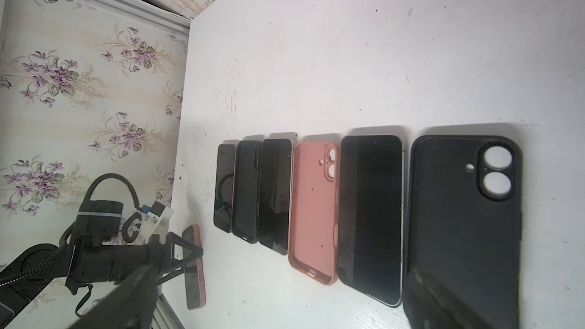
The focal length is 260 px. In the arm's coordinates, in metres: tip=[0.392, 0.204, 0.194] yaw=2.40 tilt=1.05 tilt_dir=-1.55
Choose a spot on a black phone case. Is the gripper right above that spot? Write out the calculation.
Black phone case: pixel (463, 227)
Going straight down, the gripper lands at: (450, 230)
Offset right in the picture ≈ 0.009 m
Offset up in the picture ≈ 0.003 m
Picture right, in the arm's axes = (cos(yaw), sin(yaw)) = (cos(2.40), sin(2.40)) = (-0.737, 0.675)
Picture up, in the arm's axes = (-sin(yaw), cos(yaw)) = (-0.675, -0.737)
Move = offset right · picture right + offset up · picture up = 0.009 · (-0.737, 0.675) + 0.003 · (-0.675, -0.737) = (-0.009, 0.004) m
Goal = tip + move = (0.392, 0.204) + (-0.009, 0.004) = (0.383, 0.208) m
Distance to move = √((-0.009)² + 0.004²) = 0.010 m
Lined up (within 0.02 m)? 0.010 < 0.02, so yes
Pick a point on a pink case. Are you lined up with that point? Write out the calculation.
Pink case: pixel (313, 228)
Going straight down, the gripper lands at: (450, 230)
Offset right in the picture ≈ -0.149 m
Offset up in the picture ≈ -0.012 m
Picture right, in the arm's axes = (cos(yaw), sin(yaw)) = (cos(2.40), sin(2.40)) = (-0.737, 0.675)
Picture up, in the arm's axes = (-sin(yaw), cos(yaw)) = (-0.675, -0.737)
Move = offset right · picture right + offset up · picture up = -0.149 · (-0.737, 0.675) + (-0.012) · (-0.675, -0.737) = (0.118, -0.092) m
Goal = tip + move = (0.392, 0.204) + (0.118, -0.092) = (0.510, 0.112) m
Distance to move = √(0.118² + (-0.092)²) = 0.150 m
Lined up (within 0.02 m)? 0.150 ≥ 0.02, so no
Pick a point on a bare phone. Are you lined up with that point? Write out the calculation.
Bare phone: pixel (277, 148)
Going straight down, the gripper lands at: (450, 230)
Offset right in the picture ≈ -0.206 m
Offset up in the picture ≈ 0.087 m
Picture right, in the arm's axes = (cos(yaw), sin(yaw)) = (cos(2.40), sin(2.40)) = (-0.737, 0.675)
Picture up, in the arm's axes = (-sin(yaw), cos(yaw)) = (-0.675, -0.737)
Move = offset right · picture right + offset up · picture up = -0.206 · (-0.737, 0.675) + 0.087 · (-0.675, -0.737) = (0.093, -0.203) m
Goal = tip + move = (0.392, 0.204) + (0.093, -0.203) = (0.485, 0.001) m
Distance to move = √(0.093² + (-0.203)²) = 0.223 m
Lined up (within 0.02 m)? 0.223 ≥ 0.02, so no
